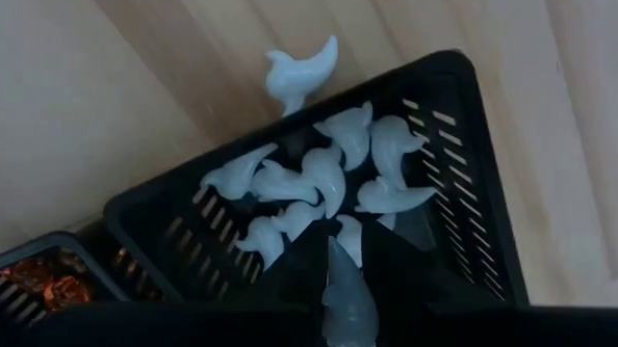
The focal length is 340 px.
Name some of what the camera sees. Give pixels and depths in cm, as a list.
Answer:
- white ghost [348,297]: 8.8 cm
- white-trinket tray [462,194]: 11.7 cm

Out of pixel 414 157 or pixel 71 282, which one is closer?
pixel 414 157

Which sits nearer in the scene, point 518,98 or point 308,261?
point 308,261

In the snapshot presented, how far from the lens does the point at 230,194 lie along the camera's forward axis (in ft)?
0.465

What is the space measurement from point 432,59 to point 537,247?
5.57 inches

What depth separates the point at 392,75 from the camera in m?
0.086

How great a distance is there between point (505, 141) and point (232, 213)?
0.412 feet

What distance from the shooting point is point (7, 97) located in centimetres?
14.1

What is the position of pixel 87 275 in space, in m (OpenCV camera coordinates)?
(-0.116, 0.054, 0.175)

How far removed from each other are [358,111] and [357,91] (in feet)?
0.128

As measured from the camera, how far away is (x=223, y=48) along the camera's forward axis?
0.436ft

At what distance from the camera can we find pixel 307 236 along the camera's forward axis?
0.091 metres

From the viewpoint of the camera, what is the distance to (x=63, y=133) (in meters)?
0.148

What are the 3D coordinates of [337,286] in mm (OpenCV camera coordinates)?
(8, 30, 90)

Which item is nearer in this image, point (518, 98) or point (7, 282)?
point (518, 98)

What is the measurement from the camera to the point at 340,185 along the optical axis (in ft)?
0.455

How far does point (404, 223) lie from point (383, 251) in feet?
0.270

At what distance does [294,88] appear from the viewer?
134mm
